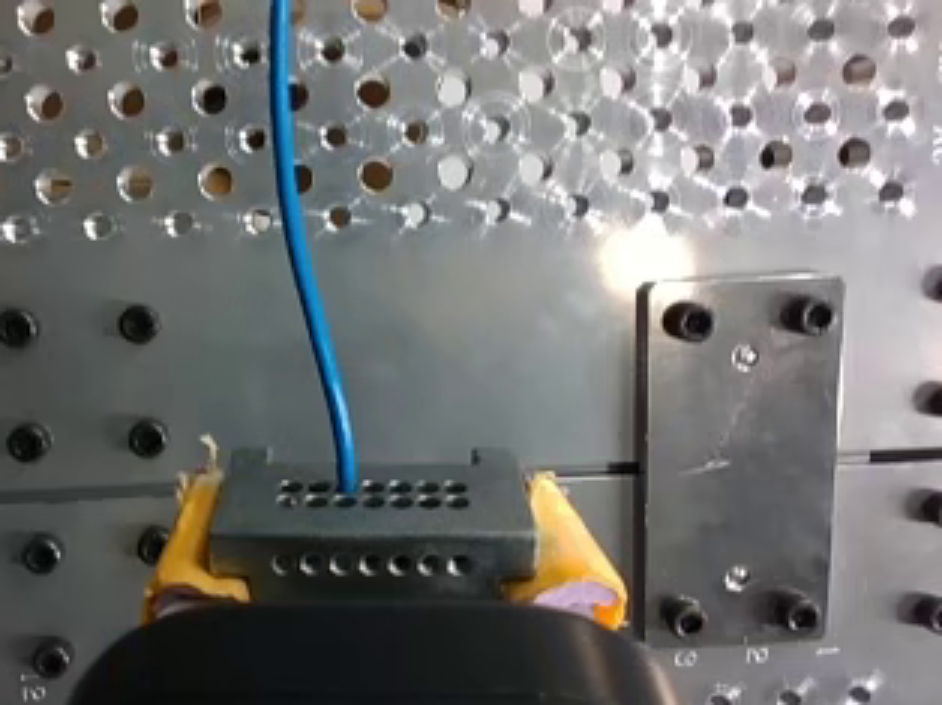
[request] At what distance from the camera does the bolted metal plate at <739, 385> appear?
[reply] 23.4 centimetres.
[request] How long is the bolted metal plate at <739, 385>, measured along its longest visible side?
[reply] 9.8 centimetres.
[request] Can you estimate how wide the bolted metal plate at <739, 385> actually is?
[reply] 5.0 centimetres.
